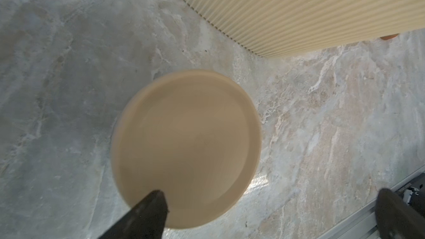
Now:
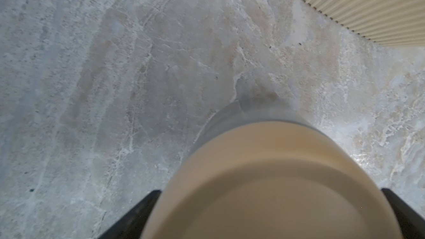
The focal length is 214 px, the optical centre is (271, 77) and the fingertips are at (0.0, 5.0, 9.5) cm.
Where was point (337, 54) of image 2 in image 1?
[232, 60]
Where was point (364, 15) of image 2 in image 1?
[247, 32]
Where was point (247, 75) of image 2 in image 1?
[164, 70]
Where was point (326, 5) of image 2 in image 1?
[223, 25]
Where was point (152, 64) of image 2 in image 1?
[71, 56]
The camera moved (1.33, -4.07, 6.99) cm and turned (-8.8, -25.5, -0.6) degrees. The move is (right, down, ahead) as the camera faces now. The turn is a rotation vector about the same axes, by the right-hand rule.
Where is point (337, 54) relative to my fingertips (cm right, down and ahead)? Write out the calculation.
In image 1: (232, 60)
Lens distortion: small
Without the rotation = (232, 60) rotated by (8.8, 25.5, 0.6) degrees = (330, 25)
Parallax in y = 25 - 54 = -29 px
Pixels from centre = 25 - 77 = -52 px
Depth = (focal length × move down - pixels from centre × move ahead) / parallax = (214 × (-4.07) - (-52) × 6.99) / (-29) = (-870.98 - (-363.48)) / (-29) = -507.5 / (-29) = 17.5 cm
Right of the camera ≈ 5.5 cm
Down from the camera ≈ -1.7 cm
From the fingertips = (right, down, depth) - fingertips = (5.5, -1.7, 17.5) - (0.0, 5.0, 9.5) = (5.5, -6.7, 8.0) cm
Between the fingers? no
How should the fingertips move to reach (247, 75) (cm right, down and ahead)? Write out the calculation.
In image 1: (164, 70)
Lens distortion: small
Without the rotation = (164, 70) rotated by (8.8, 25.5, 0.6) degrees = (267, 38)
Parallax in y = 38 - 75 = -37 px
Pixels from centre = 38 - 77 = -39 px
Depth = (focal length × move down - pixels from centre × move ahead) / parallax = (214 × (-4.07) - (-39) × 6.99) / (-37) = (-870.98 - (-272.61)) / (-37) = -598.37 / (-37) = 16.2 cm
Right of the camera = (x - centre x) × depth / focal length = (247 - 271) × 16.2 / 214 = -1.8 cm
Down from the camera = (y - centre y) × depth / focal length = (75 - 77) × 16.2 / 214 = -0.2 cm
From the fingertips = (right, down, depth) - fingertips = (-1.8, -0.2, 16.2) - (0.0, 5.0, 9.5) = (-1.8, -5.2, 6.7) cm
Between the fingers? no
